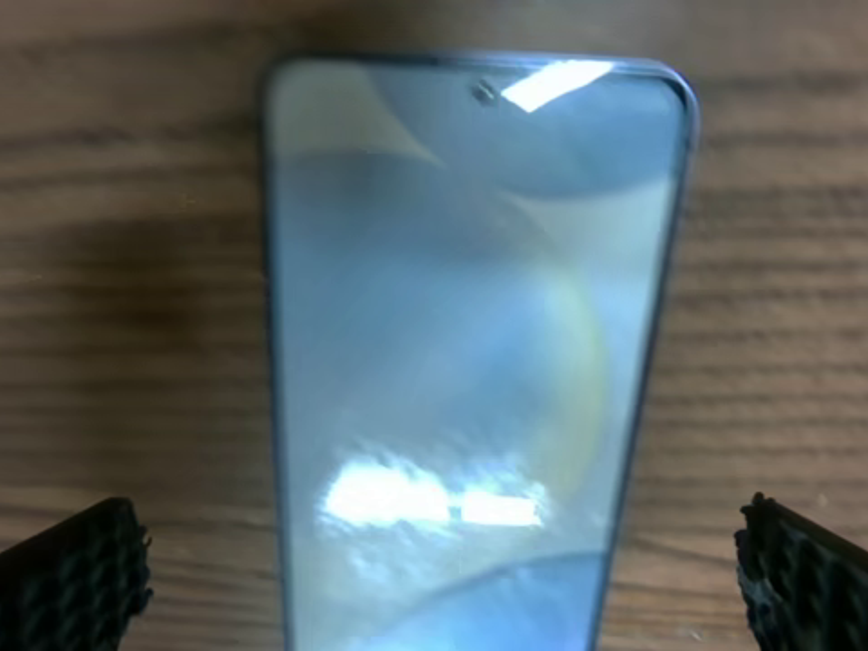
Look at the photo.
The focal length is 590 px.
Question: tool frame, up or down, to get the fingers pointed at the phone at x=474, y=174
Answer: up

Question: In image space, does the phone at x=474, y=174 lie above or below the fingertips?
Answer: above

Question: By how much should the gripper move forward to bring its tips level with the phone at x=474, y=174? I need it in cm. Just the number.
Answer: 4.1

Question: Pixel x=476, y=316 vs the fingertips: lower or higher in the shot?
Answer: higher

